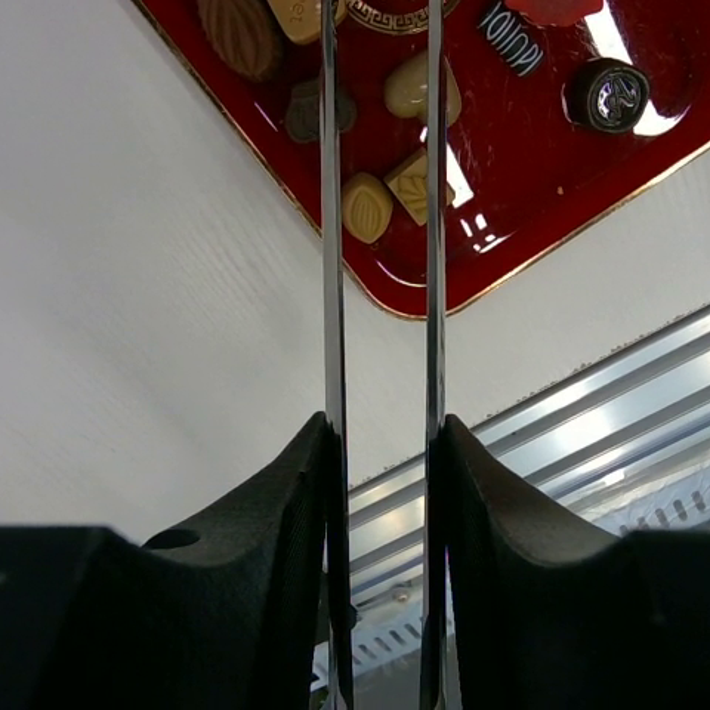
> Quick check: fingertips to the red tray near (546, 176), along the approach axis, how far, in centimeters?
12.6 cm.
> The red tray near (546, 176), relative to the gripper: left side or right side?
Right.
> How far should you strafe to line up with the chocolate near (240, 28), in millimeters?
48 mm left.
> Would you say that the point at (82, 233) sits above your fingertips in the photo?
Yes.
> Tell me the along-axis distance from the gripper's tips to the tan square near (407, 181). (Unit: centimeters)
11.0 cm.
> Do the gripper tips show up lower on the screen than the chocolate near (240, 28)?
Yes.
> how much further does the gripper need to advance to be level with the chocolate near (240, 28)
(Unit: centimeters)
12.8 cm.
